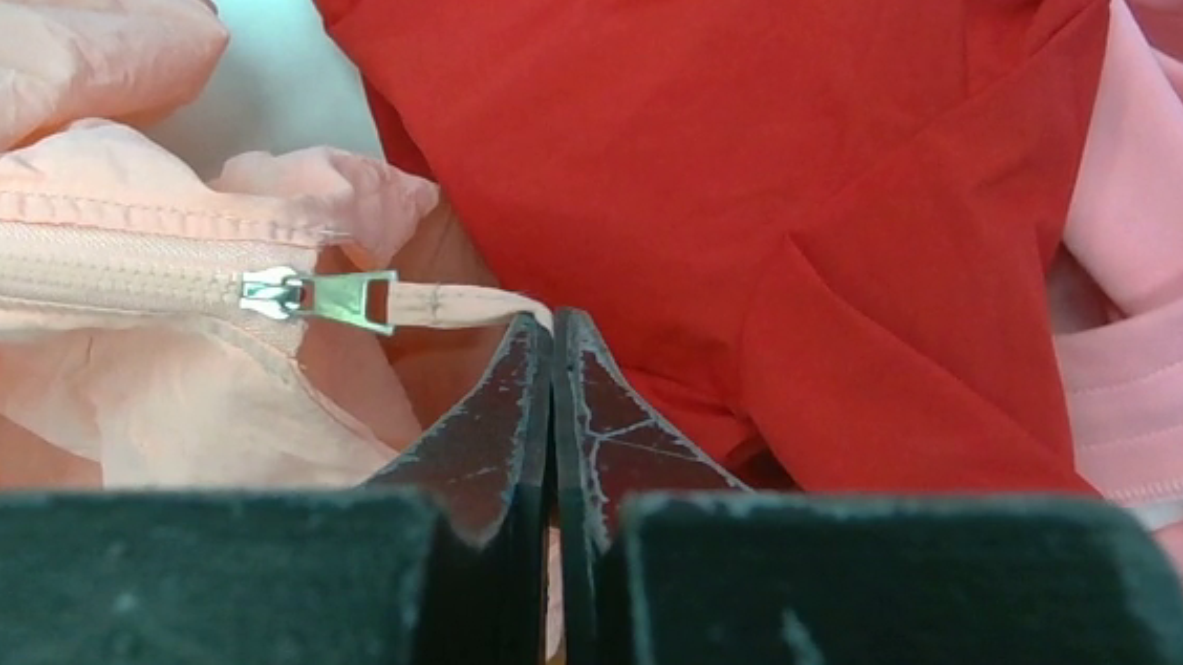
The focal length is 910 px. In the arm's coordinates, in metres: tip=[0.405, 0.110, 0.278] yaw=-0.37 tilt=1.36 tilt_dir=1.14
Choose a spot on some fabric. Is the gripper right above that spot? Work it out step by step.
Fabric: at (726, 34)
Where the gripper would land: (406, 541)
Gap right in the image ~ 0.089 m
Gap up in the image ~ 0.158 m
Image right, in the arm's axes = (cos(yaw), sin(yaw)) = (cos(-0.37), sin(-0.37)) = (0.932, -0.362)
Image up, in the arm's axes = (-sin(yaw), cos(yaw)) = (0.362, 0.932)
Move = gap right * image right + gap up * image up = 0.089 * (0.932, -0.362) + 0.158 * (0.362, 0.932) = (0.140, 0.115) m
Target = tip + move = (0.405, 0.110) + (0.140, 0.115) = (0.545, 0.225) m
Length of the move = sqrt(0.140**2 + 0.115**2) = 0.181 m
Lined up (within 0.02 m)? 0.181 >= 0.02, so no
